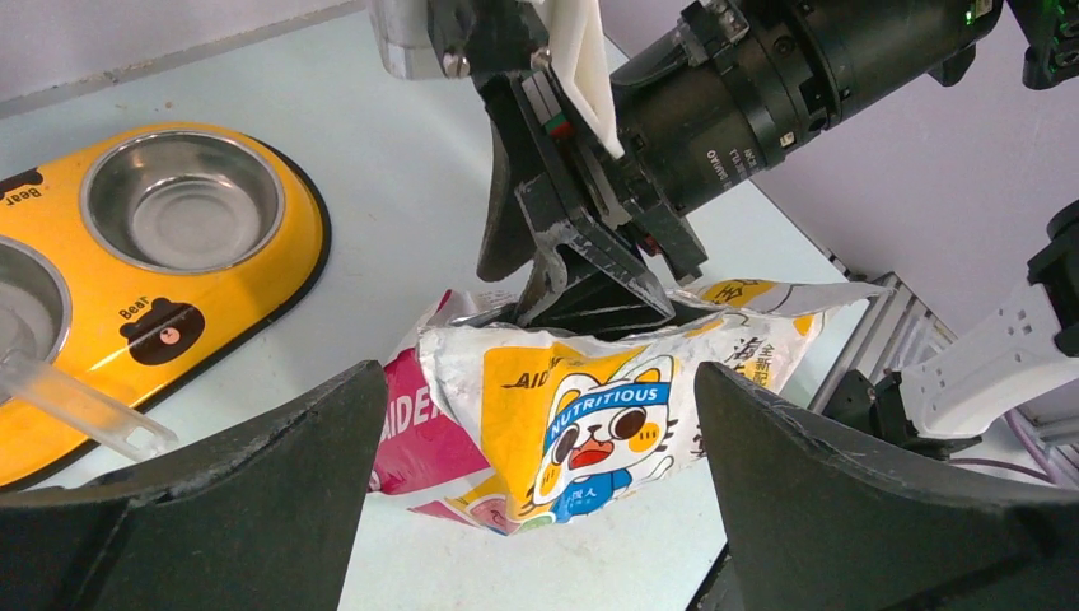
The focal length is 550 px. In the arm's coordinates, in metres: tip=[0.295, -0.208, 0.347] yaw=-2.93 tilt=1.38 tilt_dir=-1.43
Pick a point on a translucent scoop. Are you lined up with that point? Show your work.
Translucent scoop: at (34, 382)
Spot straight below the gripper: (404, 508)
Gap right in the picture: about -0.234 m
Gap up in the picture: about 0.062 m
Picture right, in the arm's axes = (cos(yaw), sin(yaw)) = (cos(-2.93), sin(-2.93)) = (-0.978, -0.210)
Picture up, in the arm's axes = (-sin(yaw), cos(yaw)) = (0.210, -0.978)
Move = gap right * picture right + gap up * picture up = -0.234 * (-0.978, -0.210) + 0.062 * (0.210, -0.978) = (0.242, -0.011) m
New position = tip + move = (0.295, -0.208) + (0.242, -0.011) = (0.537, -0.219) m
Distance to move = sqrt(0.242^2 + (-0.011)^2) = 0.242 m
Lined up (within 0.02 m)? 0.242 >= 0.02, so no
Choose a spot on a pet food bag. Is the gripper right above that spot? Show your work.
Pet food bag: at (541, 419)
Spot straight below the gripper: (404, 508)
Gap right in the picture: about 0.045 m
Gap up in the picture: about 0.023 m
Picture right, in the arm's axes = (cos(yaw), sin(yaw)) = (cos(-2.93), sin(-2.93)) = (-0.978, -0.210)
Picture up, in the arm's axes = (-sin(yaw), cos(yaw)) = (0.210, -0.978)
Move = gap right * picture right + gap up * picture up = 0.045 * (-0.978, -0.210) + 0.023 * (0.210, -0.978) = (-0.039, -0.032) m
New position = tip + move = (0.295, -0.208) + (-0.039, -0.032) = (0.256, -0.240) m
Distance to move = sqrt((-0.039)^2 + (-0.032)^2) = 0.050 m
Lined up (within 0.02 m)? 0.050 >= 0.02, so no
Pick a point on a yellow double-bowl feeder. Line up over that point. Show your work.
Yellow double-bowl feeder: at (167, 225)
Spot straight below the gripper: (404, 508)
Gap right in the picture: about -0.217 m
Gap up in the picture: about 0.219 m
Picture right, in the arm's axes = (cos(yaw), sin(yaw)) = (cos(-2.93), sin(-2.93)) = (-0.978, -0.210)
Picture up, in the arm's axes = (-sin(yaw), cos(yaw)) = (0.210, -0.978)
Move = gap right * picture right + gap up * picture up = -0.217 * (-0.978, -0.210) + 0.219 * (0.210, -0.978) = (0.258, -0.169) m
New position = tip + move = (0.295, -0.208) + (0.258, -0.169) = (0.553, -0.377) m
Distance to move = sqrt(0.258^2 + (-0.169)^2) = 0.308 m
Lined up before moving (within 0.02 m)? 0.308 >= 0.02, so no
